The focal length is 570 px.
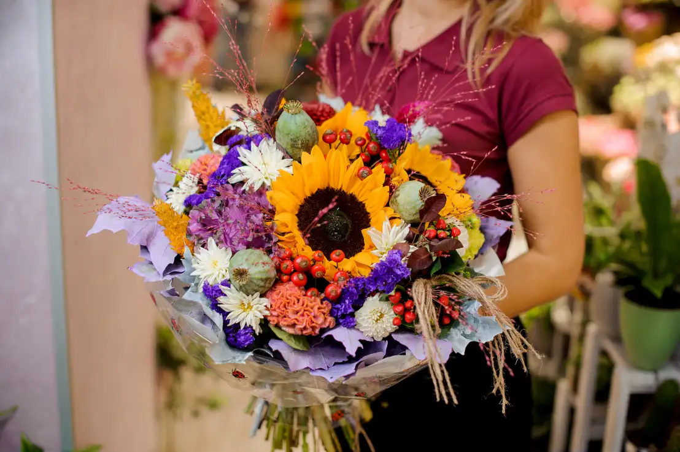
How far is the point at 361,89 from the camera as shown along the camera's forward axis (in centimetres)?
109

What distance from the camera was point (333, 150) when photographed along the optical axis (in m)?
0.69

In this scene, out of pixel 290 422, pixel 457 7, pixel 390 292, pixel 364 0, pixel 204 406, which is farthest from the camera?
pixel 364 0

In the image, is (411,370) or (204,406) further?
(204,406)

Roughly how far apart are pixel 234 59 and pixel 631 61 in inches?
85.7

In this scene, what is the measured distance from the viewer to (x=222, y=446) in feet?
7.31

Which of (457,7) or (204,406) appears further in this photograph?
(204,406)

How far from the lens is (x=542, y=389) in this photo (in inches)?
83.1

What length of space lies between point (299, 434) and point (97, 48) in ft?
3.16

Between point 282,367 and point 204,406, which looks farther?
point 204,406

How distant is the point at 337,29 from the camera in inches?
50.1

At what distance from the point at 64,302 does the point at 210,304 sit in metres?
0.56

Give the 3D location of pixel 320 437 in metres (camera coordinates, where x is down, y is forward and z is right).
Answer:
(0.33, 0.89, -0.03)

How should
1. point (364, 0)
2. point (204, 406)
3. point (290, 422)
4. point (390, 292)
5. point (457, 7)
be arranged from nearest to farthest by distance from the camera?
point (390, 292)
point (290, 422)
point (457, 7)
point (204, 406)
point (364, 0)

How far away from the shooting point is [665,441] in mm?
1325

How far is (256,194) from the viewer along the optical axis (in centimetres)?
69

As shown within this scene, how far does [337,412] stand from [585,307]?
1.36 metres

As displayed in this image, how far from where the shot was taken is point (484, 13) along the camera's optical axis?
3.38 ft

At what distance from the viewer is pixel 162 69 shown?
1.74 meters

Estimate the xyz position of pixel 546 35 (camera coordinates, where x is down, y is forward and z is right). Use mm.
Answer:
(-876, 2611, 951)

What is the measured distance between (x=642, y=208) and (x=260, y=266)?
3.41 feet

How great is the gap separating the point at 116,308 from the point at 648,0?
2478mm

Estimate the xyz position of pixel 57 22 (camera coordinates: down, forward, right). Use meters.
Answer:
(-0.38, 1.07, -0.53)
